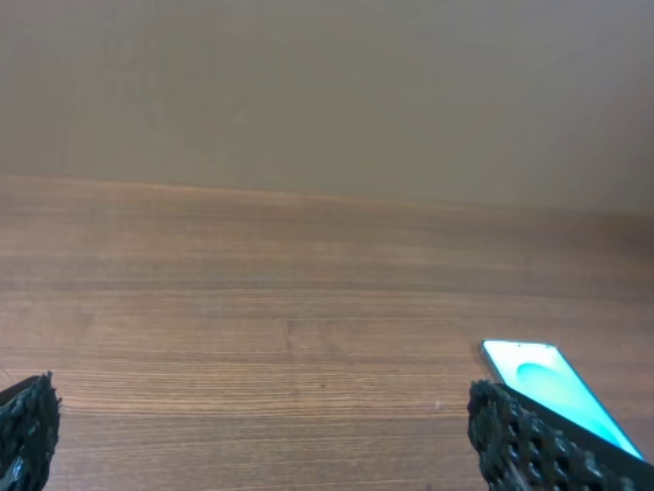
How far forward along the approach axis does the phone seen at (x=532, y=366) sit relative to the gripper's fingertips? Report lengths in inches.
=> 8.3in.
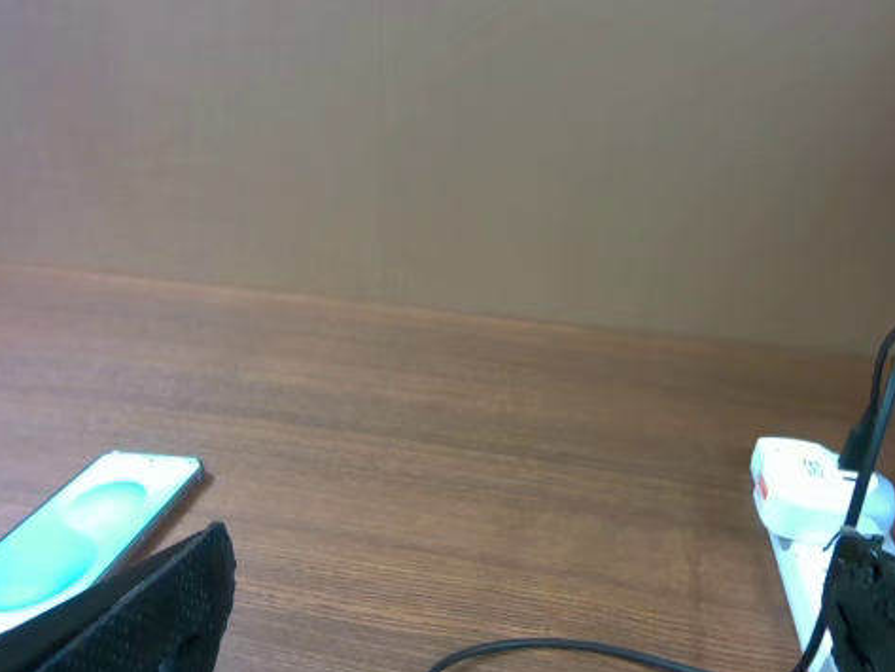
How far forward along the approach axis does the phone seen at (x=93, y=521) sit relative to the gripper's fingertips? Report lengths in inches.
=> 7.5in.
